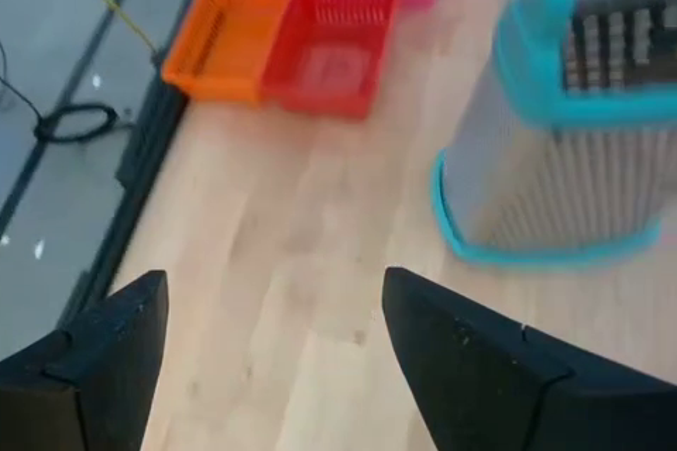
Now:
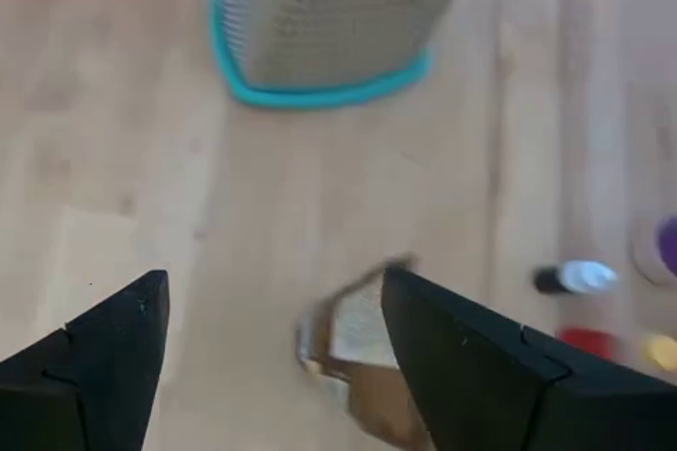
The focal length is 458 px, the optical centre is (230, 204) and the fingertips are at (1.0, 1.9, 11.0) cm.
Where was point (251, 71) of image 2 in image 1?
[473, 231]
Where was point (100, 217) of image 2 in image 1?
[338, 344]
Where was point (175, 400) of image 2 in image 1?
out of view
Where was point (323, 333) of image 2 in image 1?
out of view
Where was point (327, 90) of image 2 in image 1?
[545, 252]
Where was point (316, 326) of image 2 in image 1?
out of view
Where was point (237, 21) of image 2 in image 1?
[465, 189]
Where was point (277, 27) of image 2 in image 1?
[509, 194]
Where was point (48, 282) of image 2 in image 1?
[294, 390]
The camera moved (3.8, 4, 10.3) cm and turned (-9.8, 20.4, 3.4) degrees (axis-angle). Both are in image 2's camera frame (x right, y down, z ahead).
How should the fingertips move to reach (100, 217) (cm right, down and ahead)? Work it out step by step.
Same point in image 1: (338, 344)
Lens distortion: small
Corrected for the turn = (338, 344) rotated by (9.8, -20.4, -3.4) degrees = (177, 258)
Parallax in x = 177 - 100 = 77 px
Pixels from centre = 177 - 230 = -53 px
Depth = (focal length * move right - pixels from centre * move ahead) / parallax = (458 * 3.8 - (-53) * 10.3) / 77 = (1740.4 - (-545.9)) / 77 = 2286.3 / 77 = 29.7 cm
Right of the camera = (x - centre x) * depth / focal length = (100 - 230) * 29.7 / 458 = -8.4 cm
Down from the camera = (y - centre y) * depth / focal length = (217 - 204) * 29.7 / 458 = 0.8 cm
Offset = (right, down, depth) - fingertips = (-8.4, 0.8, 29.7) - (1.0, 1.9, 11.0) = (-9.4, -1.1, 18.7) cm
Between the fingers? no
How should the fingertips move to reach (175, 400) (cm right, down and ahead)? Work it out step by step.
Same point in image 1: out of view, so can't triangulate
Depth ~ 27.6 cm
Right of the camera = (x - centre x) * depth / focal length = (175 - 230) * 27.6 / 458 = -3.3 cm
Down from the camera = (y - centre y) * depth / focal length = (400 - 204) * 27.6 / 458 = 11.8 cm
Offset = (right, down, depth) - fingertips = (-3.3, 11.8, 27.6) - (1.0, 1.9, 11.0) = (-4.3, 9.9, 16.6) cm
Between the fingers? no
